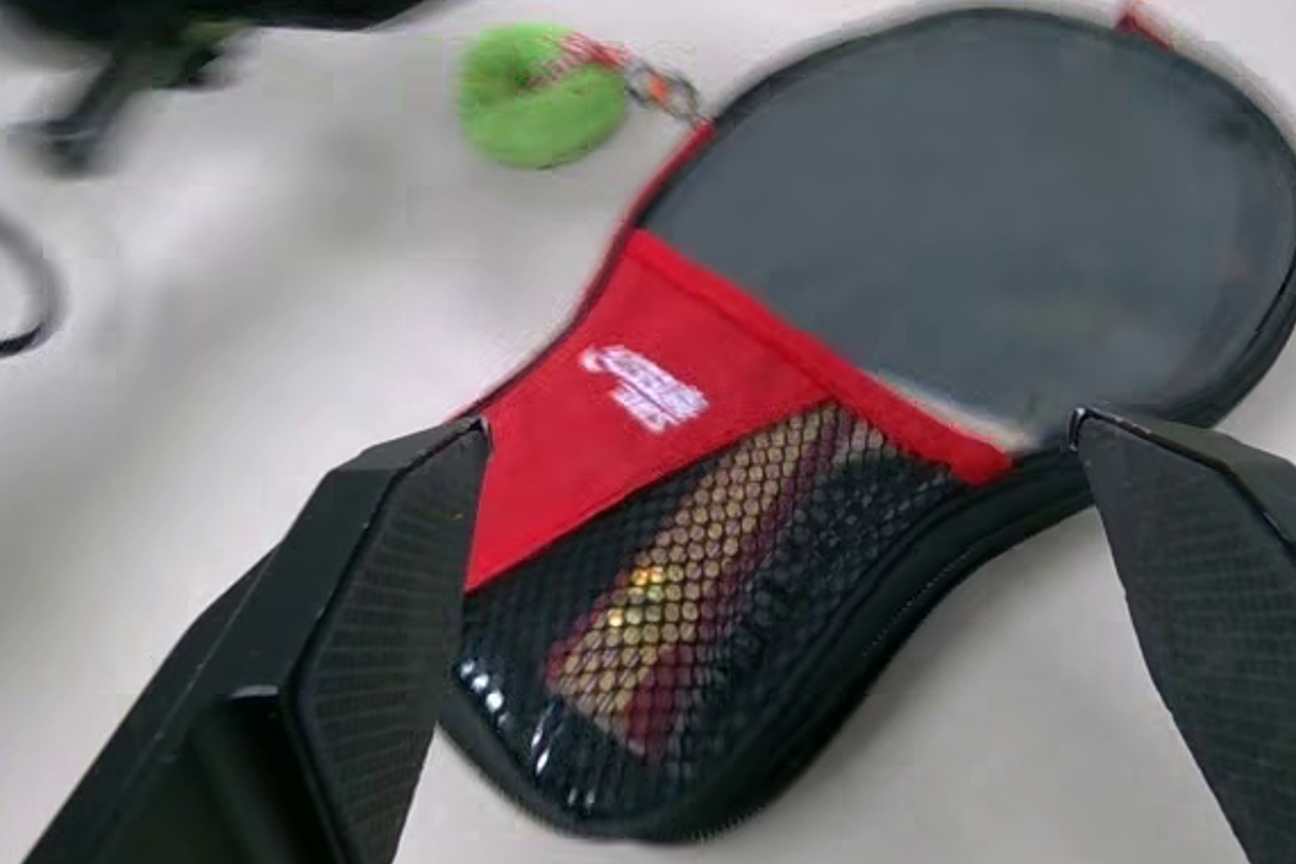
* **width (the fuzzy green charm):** 6 centimetres
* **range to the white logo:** 23 centimetres
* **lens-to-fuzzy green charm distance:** 31 centimetres
